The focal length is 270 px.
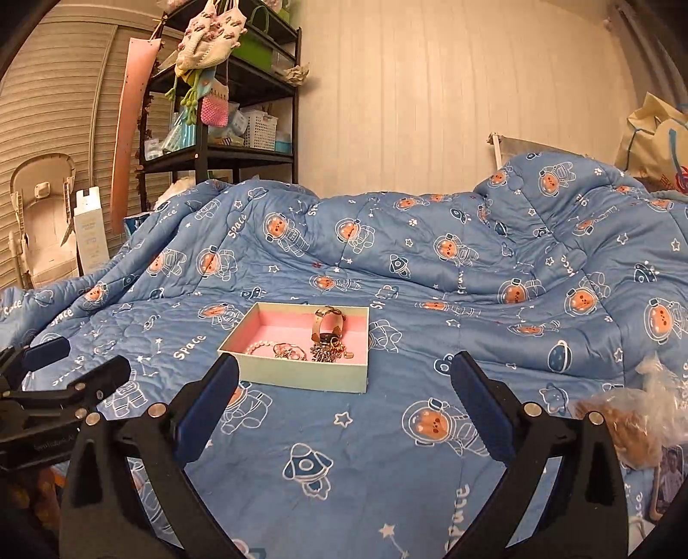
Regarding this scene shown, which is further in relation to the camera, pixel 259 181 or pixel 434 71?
pixel 434 71

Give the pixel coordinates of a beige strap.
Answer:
[328, 324]

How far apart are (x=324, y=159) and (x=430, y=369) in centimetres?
141.4

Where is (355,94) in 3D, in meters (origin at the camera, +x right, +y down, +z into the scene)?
(0.070, -1.063, 1.268)

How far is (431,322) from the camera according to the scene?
0.426m

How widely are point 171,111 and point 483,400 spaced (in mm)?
2466

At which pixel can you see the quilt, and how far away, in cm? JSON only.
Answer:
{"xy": [430, 430], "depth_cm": 25.0}

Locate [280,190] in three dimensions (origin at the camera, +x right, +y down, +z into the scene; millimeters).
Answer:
(-179, -246, 707)

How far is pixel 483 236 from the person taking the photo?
63.4 cm

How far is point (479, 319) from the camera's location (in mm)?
432

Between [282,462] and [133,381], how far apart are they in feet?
0.845

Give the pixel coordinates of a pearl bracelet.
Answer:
(259, 344)

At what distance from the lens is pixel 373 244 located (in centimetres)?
64.4

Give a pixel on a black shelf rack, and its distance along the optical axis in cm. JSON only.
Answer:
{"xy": [215, 129], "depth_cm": 86.9}

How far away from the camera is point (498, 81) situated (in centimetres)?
97.1

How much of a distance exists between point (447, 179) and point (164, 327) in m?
1.398

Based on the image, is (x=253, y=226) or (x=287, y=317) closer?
(x=287, y=317)

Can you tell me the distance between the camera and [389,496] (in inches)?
6.84

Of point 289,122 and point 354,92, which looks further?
point 289,122

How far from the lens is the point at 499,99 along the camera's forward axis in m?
1.015

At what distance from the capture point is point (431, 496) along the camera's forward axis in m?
0.169
